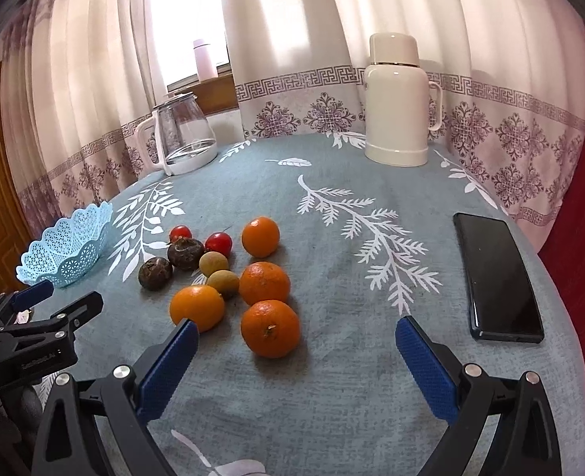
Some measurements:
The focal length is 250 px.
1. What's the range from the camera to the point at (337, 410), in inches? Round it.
5 in
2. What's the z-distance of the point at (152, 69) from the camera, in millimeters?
571 mm
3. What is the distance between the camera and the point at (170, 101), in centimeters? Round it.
45 cm
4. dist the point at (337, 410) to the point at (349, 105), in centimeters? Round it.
64 cm
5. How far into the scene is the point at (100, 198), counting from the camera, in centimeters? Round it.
78 cm
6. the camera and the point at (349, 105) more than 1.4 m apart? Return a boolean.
False
